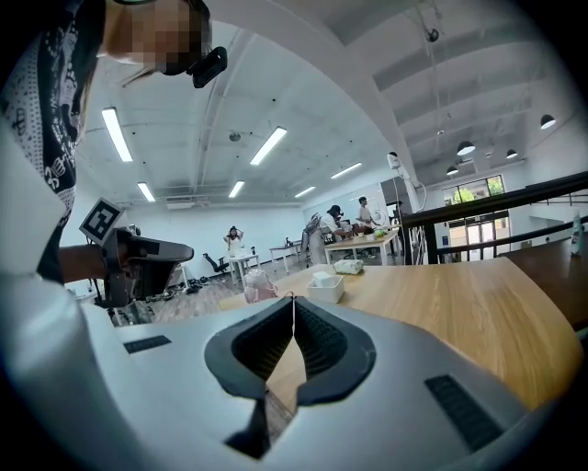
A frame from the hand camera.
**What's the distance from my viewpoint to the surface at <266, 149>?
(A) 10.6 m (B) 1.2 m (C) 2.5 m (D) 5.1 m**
C

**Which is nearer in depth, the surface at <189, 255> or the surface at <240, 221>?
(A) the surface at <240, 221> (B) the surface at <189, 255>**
B

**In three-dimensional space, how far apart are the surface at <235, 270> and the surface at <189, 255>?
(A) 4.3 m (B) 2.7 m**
A

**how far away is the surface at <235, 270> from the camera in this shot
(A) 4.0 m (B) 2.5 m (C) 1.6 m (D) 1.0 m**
A

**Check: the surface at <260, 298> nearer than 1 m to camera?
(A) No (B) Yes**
B

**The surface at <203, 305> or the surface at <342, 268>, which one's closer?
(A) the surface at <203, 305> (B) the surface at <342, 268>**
B

